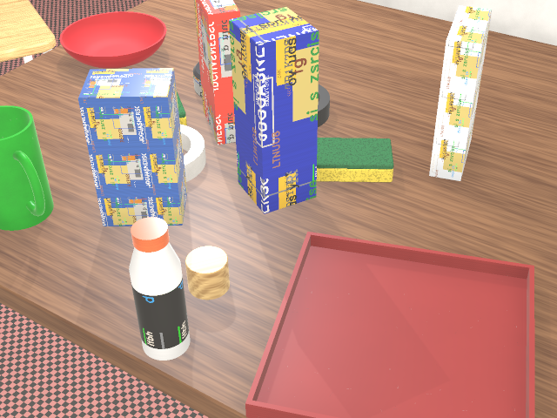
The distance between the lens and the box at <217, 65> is 0.912 metres.
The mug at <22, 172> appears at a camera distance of 0.812 metres.
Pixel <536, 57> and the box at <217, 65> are 0.521 metres apart.
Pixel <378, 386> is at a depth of 0.665 metres.
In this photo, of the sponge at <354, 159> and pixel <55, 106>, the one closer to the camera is the sponge at <354, 159>.
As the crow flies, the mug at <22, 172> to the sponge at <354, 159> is 0.369 metres.
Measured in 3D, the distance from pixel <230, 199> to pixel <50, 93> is 0.369 metres.
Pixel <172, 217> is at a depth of 0.843 metres.
